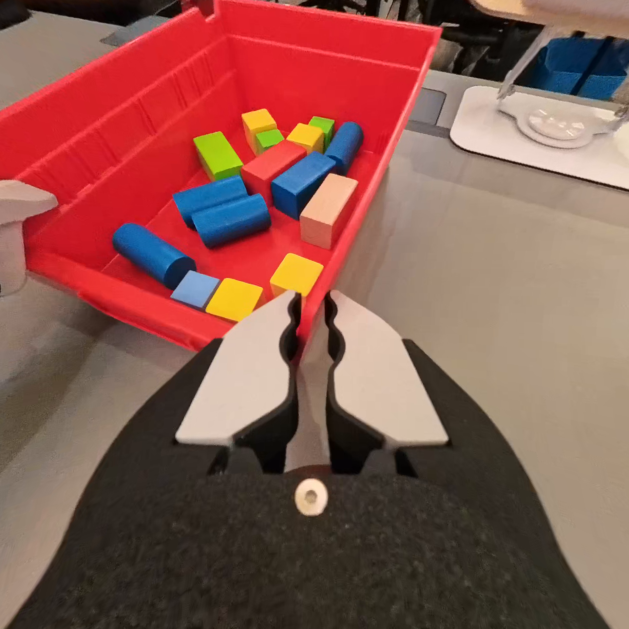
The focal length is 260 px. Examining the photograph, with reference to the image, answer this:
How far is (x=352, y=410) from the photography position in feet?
0.229

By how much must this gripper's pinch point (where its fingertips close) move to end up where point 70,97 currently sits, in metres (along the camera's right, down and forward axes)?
(-0.162, -0.135, 0.032)

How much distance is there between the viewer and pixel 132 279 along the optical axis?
0.218m

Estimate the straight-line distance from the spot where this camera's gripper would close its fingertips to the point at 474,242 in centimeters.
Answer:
19.2

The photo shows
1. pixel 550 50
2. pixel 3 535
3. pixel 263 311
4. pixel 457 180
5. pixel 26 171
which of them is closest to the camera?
pixel 263 311

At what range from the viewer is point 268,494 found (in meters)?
0.050

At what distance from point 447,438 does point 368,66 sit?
0.317 metres

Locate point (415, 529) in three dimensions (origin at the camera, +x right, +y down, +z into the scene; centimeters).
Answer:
(1.7, 3.7, 4.5)

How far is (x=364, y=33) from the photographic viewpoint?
22.9 cm

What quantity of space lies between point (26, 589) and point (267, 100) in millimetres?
425

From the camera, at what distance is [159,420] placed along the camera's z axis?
67mm

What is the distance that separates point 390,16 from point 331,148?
2721 millimetres

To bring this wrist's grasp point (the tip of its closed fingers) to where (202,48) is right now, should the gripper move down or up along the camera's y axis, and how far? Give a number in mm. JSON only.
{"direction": "up", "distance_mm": 239}

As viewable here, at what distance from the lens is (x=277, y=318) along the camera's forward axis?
104mm

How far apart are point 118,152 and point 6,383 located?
18.7 cm

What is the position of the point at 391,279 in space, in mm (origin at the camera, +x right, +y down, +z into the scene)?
(66, -30, 226)

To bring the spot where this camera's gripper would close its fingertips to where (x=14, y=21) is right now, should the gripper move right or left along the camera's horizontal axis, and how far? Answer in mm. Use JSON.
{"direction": "left", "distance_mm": 608}

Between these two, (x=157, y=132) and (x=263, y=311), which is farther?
(x=157, y=132)

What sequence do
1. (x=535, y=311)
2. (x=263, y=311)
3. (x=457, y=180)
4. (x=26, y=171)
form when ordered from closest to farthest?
(x=263, y=311)
(x=26, y=171)
(x=535, y=311)
(x=457, y=180)

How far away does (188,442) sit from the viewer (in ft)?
0.204

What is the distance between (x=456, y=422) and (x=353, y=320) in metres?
0.049

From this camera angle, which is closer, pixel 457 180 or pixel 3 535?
pixel 3 535

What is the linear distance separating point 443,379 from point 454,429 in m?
0.017

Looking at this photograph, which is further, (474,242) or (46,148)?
(474,242)

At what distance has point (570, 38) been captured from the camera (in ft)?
4.489

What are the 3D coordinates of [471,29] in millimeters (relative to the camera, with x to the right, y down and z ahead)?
(678, -1227, 1136)

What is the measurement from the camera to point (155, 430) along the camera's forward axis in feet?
0.211
